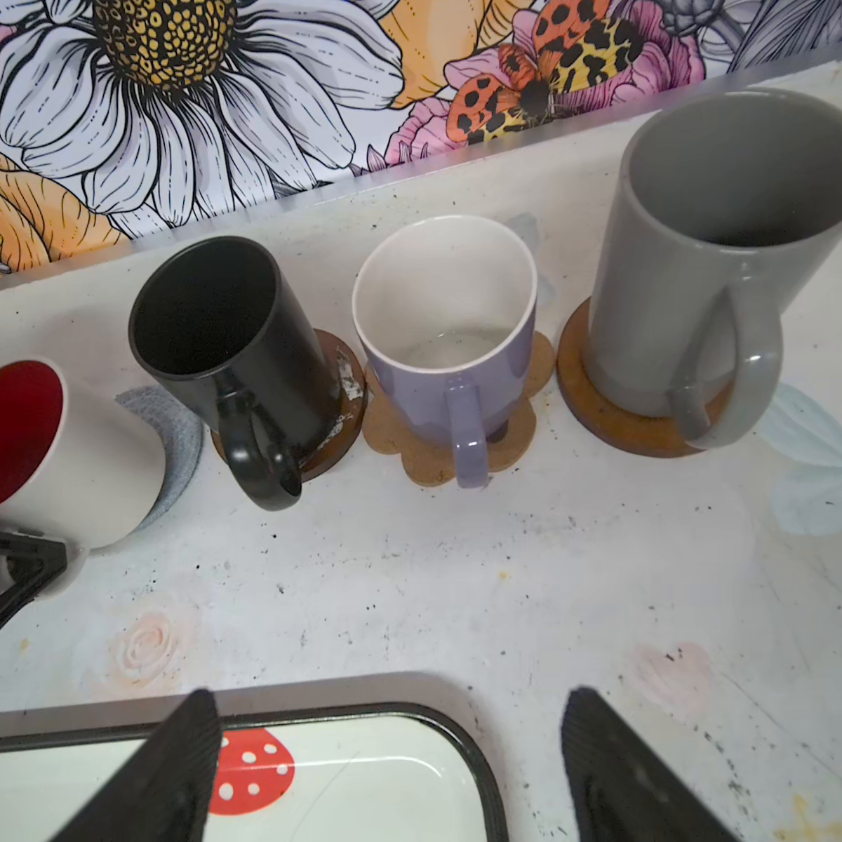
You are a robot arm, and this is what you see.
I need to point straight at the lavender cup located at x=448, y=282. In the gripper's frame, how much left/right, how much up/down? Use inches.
right 1.4, then up 1.8

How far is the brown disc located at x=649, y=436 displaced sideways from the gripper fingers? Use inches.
right 5.7

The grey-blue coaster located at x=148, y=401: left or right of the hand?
left

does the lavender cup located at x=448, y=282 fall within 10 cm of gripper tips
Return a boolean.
False

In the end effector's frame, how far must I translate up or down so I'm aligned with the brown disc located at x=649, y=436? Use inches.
down 1.0

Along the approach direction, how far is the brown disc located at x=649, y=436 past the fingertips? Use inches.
6.7

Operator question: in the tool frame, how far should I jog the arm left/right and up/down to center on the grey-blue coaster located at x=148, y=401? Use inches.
left 6.9, then down 1.7

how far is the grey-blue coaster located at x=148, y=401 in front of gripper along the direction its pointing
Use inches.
10.5

